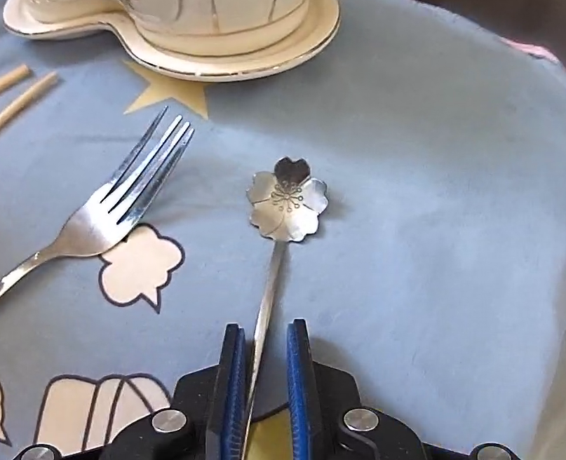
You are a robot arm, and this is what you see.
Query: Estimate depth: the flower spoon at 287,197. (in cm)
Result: 15.0 cm.
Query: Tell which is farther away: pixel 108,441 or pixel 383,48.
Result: Pixel 383,48.
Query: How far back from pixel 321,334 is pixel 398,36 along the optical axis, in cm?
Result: 6.2 cm.
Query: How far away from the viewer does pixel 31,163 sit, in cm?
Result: 15.7 cm.
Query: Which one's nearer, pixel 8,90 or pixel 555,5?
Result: Pixel 8,90.
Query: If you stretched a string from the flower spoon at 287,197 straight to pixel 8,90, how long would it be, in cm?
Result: 15.1 cm.
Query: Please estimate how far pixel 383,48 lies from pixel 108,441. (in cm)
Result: 19.5 cm.
